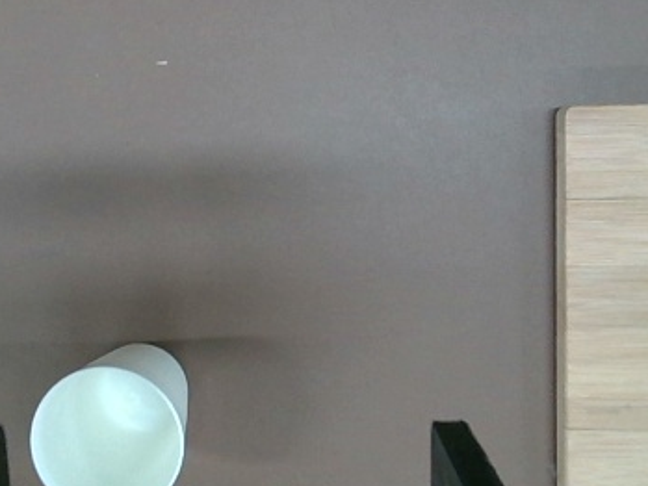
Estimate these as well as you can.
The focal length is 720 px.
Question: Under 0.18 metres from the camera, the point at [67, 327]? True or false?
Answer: False.

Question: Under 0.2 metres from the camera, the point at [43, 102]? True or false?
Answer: False.

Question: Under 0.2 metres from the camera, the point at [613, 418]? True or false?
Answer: False.

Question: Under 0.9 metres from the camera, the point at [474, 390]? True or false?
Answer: True.

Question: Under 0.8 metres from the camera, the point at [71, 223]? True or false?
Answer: True.

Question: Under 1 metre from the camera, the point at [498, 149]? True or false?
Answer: True.

